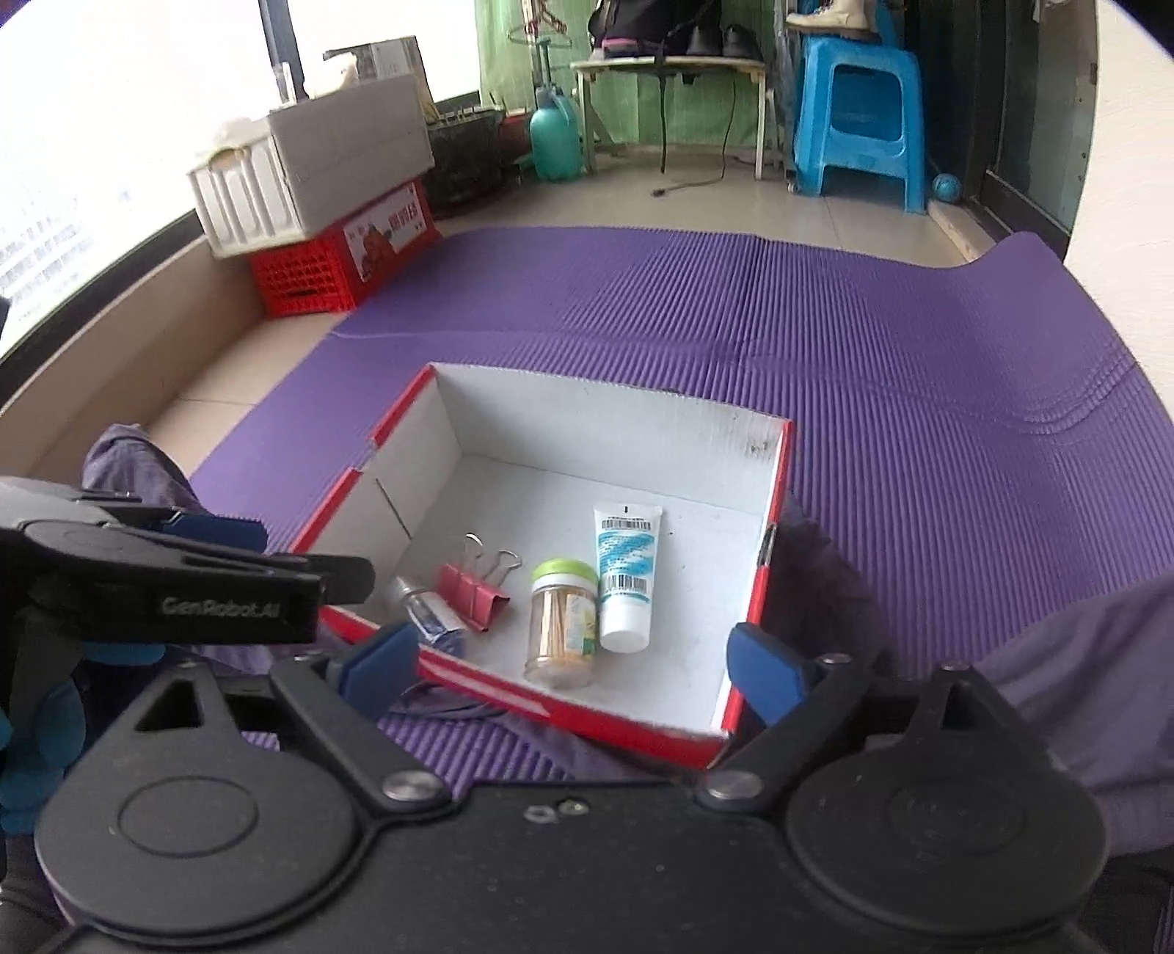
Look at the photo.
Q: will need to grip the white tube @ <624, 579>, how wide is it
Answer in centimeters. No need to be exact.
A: ~4 centimeters
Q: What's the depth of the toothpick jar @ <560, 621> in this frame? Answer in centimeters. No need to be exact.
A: ~34 centimeters
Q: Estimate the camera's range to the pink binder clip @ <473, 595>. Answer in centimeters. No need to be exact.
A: ~38 centimeters
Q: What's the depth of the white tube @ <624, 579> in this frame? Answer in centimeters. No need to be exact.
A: ~36 centimeters
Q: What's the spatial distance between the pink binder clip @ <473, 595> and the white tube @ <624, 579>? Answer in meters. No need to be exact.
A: ~0.11 meters
